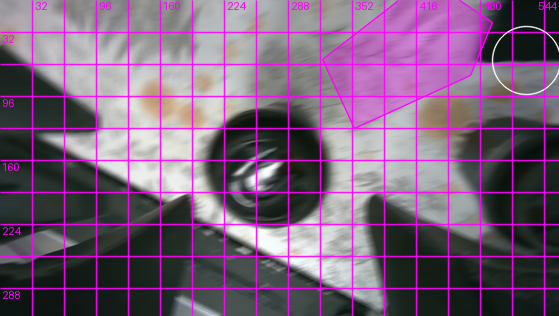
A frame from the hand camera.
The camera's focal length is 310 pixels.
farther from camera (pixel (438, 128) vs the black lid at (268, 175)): pixel (438, 128)
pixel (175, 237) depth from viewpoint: 12.2 cm
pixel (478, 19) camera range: 26.1 cm
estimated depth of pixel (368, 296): 37.7 cm
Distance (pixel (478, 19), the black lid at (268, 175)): 22.8 cm
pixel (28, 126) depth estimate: 16.5 cm
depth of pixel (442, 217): 32.7 cm
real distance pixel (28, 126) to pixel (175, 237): 11.4 cm
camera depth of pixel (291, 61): 29.8 cm
